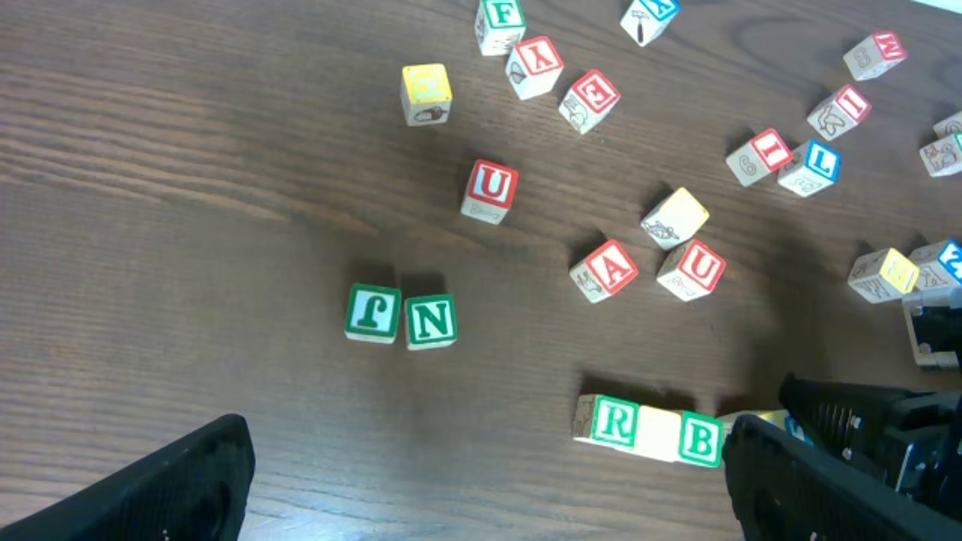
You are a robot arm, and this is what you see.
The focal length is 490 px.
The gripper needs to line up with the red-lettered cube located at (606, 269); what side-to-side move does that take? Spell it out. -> Eight centimetres to the right.
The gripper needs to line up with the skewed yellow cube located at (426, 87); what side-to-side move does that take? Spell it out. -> Four centimetres to the left.
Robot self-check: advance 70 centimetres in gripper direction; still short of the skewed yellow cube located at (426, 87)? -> Nope.
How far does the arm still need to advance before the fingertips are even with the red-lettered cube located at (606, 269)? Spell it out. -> Twenty-three centimetres.
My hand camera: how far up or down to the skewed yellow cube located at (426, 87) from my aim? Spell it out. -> Four centimetres up.
